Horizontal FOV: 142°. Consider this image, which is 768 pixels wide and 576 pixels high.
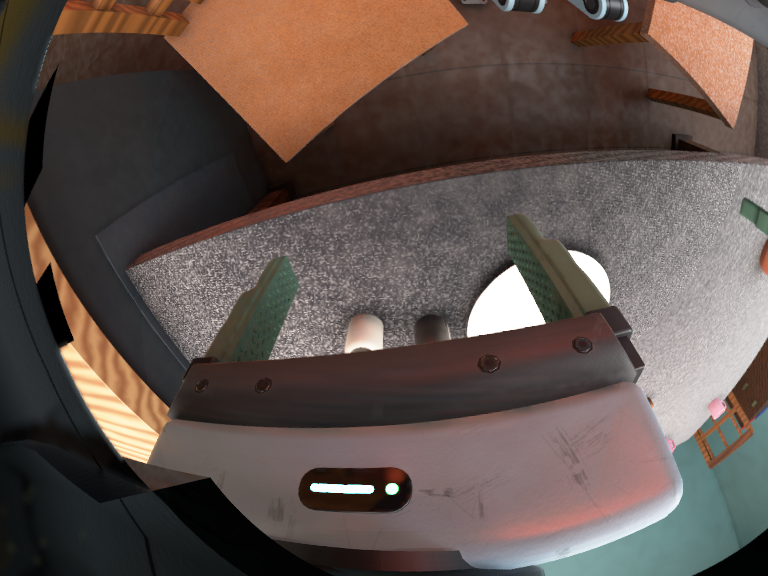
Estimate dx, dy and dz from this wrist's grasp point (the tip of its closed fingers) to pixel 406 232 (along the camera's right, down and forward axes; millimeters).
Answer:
(23, -54, 245)

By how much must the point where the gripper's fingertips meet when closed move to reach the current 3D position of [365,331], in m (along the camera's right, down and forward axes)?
(-0.032, 0.080, 0.289)

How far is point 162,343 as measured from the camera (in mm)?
518

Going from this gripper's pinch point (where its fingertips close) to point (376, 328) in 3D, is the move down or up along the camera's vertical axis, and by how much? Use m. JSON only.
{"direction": "down", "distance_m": 0.078}

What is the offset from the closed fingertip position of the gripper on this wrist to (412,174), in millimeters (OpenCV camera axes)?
(32, -135, 245)

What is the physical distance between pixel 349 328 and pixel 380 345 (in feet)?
0.187

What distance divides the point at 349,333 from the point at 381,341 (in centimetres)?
4.9

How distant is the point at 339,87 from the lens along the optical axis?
539 mm

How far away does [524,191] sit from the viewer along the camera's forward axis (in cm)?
35.5

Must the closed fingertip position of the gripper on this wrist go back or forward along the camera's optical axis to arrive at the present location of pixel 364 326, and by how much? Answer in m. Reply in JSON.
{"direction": "forward", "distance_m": 0.298}

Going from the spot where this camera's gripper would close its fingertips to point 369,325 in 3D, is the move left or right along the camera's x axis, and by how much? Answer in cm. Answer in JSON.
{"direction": "left", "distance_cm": 2.7}

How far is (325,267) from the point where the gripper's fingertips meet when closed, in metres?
0.293

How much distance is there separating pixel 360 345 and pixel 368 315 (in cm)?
5.9

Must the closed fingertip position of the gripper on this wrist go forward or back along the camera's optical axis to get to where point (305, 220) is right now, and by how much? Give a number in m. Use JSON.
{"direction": "forward", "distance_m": 0.237}

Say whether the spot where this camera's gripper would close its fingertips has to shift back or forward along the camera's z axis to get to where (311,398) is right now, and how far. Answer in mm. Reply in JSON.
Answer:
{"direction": "back", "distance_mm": 91}

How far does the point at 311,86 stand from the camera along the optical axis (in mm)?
536

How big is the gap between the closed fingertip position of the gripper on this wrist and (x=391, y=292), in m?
0.303

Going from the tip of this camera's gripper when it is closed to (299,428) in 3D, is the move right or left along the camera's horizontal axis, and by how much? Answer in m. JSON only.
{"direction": "left", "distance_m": 0.023}

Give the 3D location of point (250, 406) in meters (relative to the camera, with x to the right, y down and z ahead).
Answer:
(-0.030, 0.027, 0.062)

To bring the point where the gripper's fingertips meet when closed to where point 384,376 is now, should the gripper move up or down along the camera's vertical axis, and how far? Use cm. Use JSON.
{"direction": "down", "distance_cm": 3.6}
